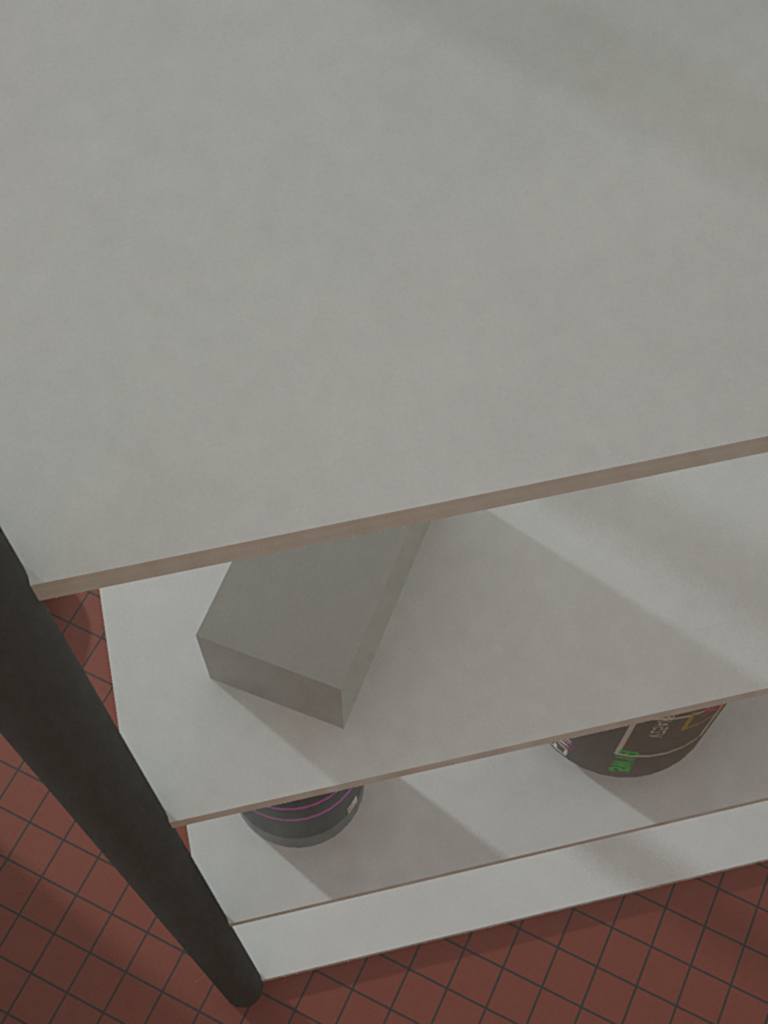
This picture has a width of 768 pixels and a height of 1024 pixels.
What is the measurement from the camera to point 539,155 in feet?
0.784

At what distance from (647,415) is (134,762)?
141mm

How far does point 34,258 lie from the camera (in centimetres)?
22.7

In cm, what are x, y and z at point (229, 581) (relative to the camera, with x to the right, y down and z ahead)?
(-4.0, 1.8, 32.8)

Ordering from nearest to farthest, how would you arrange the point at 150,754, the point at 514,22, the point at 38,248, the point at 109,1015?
the point at 38,248, the point at 514,22, the point at 150,754, the point at 109,1015

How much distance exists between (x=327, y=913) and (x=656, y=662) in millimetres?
316

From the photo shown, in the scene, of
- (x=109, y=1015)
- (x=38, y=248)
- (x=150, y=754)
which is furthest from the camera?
(x=109, y=1015)

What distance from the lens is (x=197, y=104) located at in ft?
0.802

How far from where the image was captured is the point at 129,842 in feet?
1.000

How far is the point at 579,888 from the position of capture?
61.6cm

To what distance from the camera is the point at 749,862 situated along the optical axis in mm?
622

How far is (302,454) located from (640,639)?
174mm

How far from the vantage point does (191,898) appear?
0.381 m

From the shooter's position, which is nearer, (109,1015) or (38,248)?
(38,248)

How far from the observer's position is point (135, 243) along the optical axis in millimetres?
229

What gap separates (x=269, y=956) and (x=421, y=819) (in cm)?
16.6

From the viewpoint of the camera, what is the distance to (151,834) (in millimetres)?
312

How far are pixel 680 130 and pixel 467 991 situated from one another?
0.465m

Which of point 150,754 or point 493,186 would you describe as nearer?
point 493,186

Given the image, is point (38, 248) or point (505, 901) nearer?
point (38, 248)

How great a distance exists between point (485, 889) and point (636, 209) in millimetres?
450

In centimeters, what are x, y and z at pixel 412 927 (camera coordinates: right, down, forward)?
(1.4, 19.7, 60.8)

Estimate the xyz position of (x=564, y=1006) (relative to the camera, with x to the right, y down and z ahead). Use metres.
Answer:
(0.084, 0.231, 0.597)
